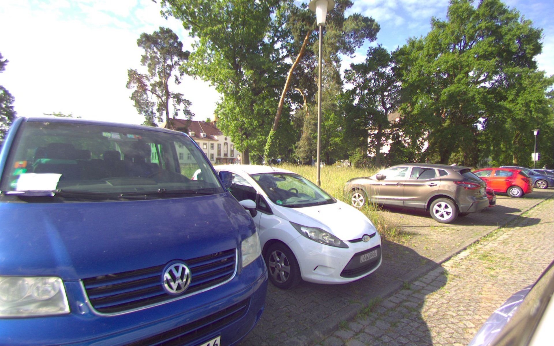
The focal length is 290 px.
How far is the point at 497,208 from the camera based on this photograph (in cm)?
1037

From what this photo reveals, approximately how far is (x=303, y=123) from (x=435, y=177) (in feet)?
82.5

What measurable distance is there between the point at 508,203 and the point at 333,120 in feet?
155

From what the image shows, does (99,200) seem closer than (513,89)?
Yes

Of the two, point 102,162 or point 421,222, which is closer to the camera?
point 102,162

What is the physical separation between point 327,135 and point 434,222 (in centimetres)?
5530

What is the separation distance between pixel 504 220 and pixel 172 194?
956 cm

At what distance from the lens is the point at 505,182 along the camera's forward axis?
49.4 feet

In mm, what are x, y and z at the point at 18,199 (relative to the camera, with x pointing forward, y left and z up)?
(1747, 1556, -177)

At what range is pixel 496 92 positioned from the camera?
4125 centimetres

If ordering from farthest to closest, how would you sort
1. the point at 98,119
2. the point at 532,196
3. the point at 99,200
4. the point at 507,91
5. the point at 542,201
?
the point at 507,91 → the point at 532,196 → the point at 542,201 → the point at 98,119 → the point at 99,200

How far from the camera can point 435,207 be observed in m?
7.94

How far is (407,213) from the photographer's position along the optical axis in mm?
8937

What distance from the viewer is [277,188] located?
566 centimetres

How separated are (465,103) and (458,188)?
1522 inches

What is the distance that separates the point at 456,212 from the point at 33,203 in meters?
8.74

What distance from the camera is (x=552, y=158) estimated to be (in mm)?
70311

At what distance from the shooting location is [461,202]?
7622 millimetres

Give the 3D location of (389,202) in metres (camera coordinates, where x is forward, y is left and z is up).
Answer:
(9.01, -3.67, -0.99)

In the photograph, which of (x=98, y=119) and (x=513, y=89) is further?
(x=513, y=89)

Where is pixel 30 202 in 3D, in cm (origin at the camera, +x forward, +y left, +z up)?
(178, 151, -20)

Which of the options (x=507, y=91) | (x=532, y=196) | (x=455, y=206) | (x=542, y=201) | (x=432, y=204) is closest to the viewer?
(x=455, y=206)

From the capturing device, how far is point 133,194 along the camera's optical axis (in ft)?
6.86
